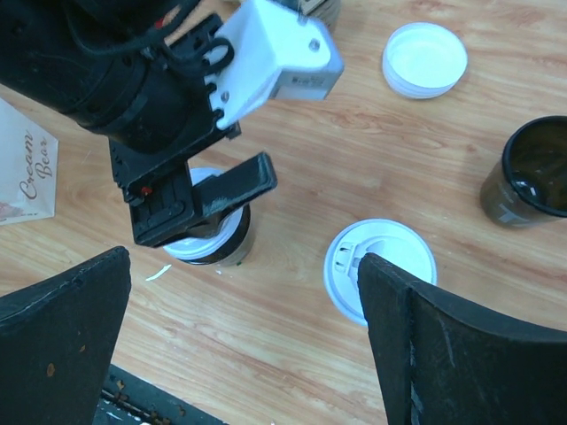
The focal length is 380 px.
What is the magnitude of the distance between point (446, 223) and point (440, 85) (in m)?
0.155

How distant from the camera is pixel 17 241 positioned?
46.5 centimetres

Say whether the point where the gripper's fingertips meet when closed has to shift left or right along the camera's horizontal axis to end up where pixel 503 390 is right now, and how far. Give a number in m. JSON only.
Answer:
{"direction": "right", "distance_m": 0.051}

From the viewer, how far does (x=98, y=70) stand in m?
0.166

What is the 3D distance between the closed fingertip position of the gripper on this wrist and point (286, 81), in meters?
0.098

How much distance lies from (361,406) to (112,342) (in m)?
0.317

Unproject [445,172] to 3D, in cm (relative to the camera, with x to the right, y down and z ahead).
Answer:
(17.9, -4.5, 43.5)

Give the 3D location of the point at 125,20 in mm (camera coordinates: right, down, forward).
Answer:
(-63, -76, 146)

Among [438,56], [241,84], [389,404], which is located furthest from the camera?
[438,56]

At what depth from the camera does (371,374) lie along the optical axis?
0.382 metres

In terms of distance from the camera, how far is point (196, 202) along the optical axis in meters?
0.229

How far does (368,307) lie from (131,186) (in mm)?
164

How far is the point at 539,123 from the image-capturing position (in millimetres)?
333

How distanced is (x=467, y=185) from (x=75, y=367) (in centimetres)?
42.3

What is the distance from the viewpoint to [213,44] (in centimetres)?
21.0

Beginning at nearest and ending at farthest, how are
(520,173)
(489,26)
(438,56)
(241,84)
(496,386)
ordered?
1. (496,386)
2. (241,84)
3. (520,173)
4. (438,56)
5. (489,26)

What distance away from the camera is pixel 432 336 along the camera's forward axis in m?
0.086

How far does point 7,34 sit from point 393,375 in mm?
178

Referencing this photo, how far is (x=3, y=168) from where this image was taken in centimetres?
39.4

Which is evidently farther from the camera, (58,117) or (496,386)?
(58,117)

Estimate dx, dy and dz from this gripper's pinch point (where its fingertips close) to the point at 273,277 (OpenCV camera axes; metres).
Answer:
(0.004, 0.054, 0.271)

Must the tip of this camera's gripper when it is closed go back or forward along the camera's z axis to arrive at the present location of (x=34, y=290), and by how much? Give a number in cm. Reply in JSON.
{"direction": "back", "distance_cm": 5.4}

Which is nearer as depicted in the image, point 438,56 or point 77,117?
point 77,117

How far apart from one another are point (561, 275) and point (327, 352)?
244 millimetres

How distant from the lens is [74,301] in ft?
0.329

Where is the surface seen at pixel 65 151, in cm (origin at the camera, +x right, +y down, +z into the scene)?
(-29.8, -8.3, 49.7)

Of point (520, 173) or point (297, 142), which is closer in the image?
point (520, 173)
